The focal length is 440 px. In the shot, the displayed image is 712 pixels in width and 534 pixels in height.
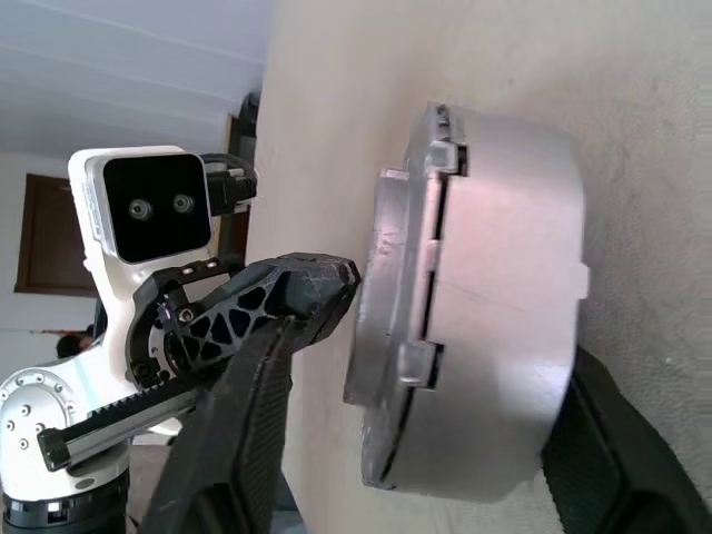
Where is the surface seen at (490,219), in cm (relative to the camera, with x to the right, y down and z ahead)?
(2.3, -0.8, 7.2)

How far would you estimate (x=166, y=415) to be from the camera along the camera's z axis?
6.19 inches

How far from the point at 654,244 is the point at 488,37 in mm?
115

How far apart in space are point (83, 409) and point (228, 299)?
0.12 metres

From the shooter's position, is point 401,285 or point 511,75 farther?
point 511,75

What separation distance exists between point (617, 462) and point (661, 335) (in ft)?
0.14

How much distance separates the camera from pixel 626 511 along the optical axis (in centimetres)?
6.2

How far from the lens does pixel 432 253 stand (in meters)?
0.07

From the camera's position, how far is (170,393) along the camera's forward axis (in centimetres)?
15.6

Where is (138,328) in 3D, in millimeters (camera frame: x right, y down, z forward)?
(-80, 24, 164)

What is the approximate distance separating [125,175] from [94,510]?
7.12 inches

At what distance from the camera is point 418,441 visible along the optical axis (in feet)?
0.25

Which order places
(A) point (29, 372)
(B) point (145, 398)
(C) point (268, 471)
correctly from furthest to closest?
(A) point (29, 372) > (B) point (145, 398) > (C) point (268, 471)

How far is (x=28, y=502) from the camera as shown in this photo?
21.4cm

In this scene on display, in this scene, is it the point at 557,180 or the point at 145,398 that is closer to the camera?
the point at 557,180

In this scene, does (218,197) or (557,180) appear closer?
(557,180)

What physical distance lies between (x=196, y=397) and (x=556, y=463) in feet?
0.40

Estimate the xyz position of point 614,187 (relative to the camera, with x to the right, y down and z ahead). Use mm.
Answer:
(64, -19, 106)

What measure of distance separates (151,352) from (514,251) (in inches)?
5.65

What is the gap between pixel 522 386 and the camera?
70mm

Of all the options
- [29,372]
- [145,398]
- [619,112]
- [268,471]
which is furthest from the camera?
[29,372]

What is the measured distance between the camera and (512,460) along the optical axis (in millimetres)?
75

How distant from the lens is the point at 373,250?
0.08 metres
